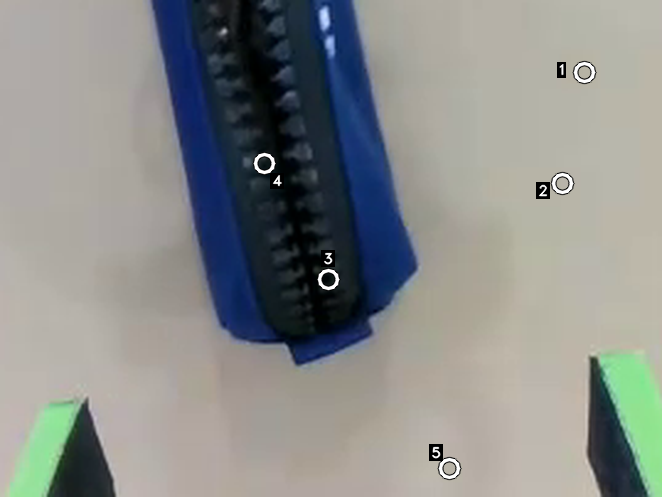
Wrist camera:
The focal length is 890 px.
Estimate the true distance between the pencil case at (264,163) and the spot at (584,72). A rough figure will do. The segment joining the pencil case at (264,163) and the spot at (584,72) has a length of 17 centimeters.
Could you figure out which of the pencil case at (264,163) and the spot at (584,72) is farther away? Seen from the camera, of the pencil case at (264,163) and the spot at (584,72) the further one is the spot at (584,72).
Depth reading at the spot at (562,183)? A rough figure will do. The depth at the spot at (562,183) is 37 centimeters.
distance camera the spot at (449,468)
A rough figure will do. In camera coordinates, the spot at (449,468) has a depth of 38 centimeters.
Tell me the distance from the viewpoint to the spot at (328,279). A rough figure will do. The spot at (328,279) lies at roughly 29 centimeters from the camera.
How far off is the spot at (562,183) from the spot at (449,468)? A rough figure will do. Going straight from the spot at (449,468) to the spot at (562,183) covers 13 centimeters.
